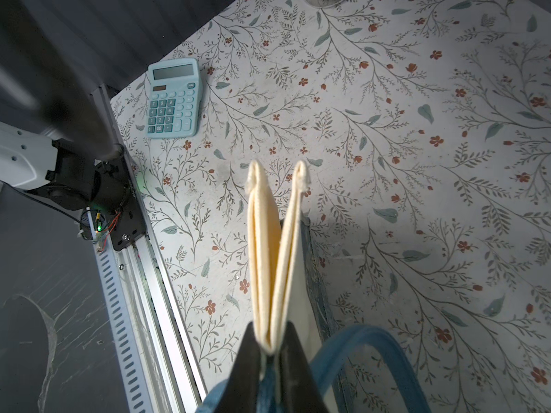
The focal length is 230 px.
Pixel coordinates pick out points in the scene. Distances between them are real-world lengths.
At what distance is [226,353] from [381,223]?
28.7cm

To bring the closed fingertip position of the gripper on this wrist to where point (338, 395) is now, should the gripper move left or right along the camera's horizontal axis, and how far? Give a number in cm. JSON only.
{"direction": "right", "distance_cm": 8.0}

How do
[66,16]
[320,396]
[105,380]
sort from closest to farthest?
[320,396], [105,380], [66,16]

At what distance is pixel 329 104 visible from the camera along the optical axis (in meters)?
0.397

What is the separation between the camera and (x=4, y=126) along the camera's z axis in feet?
0.917

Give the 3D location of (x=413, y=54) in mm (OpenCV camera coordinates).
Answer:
(226, -233, 377)

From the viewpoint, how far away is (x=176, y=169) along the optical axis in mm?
448

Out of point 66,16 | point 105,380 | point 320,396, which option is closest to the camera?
point 320,396

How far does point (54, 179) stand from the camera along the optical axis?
321 millimetres

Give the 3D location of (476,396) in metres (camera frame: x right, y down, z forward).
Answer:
(0.226, 0.199, 0.266)

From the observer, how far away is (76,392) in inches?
15.43

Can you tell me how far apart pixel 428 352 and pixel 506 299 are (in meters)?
0.108

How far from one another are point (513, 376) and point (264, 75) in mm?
533

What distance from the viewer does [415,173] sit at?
1.100ft

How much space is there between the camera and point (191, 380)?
1.148ft

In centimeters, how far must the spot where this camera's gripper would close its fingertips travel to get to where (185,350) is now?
34.0

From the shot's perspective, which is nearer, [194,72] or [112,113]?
[194,72]

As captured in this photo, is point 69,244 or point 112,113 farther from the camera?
point 112,113

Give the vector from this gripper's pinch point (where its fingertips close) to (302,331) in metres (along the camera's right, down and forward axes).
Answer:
(0.014, 0.011, 0.025)

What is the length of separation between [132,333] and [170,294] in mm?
86

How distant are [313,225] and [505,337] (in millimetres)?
251

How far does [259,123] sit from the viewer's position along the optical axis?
0.424 m

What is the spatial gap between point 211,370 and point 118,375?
168mm

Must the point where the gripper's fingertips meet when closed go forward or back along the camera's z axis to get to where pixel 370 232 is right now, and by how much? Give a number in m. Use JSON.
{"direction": "forward", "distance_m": 0.237}

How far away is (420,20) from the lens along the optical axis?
387 millimetres

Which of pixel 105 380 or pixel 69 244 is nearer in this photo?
pixel 105 380

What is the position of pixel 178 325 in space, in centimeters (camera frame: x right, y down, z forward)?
(-15.7, 17.8, 37.5)
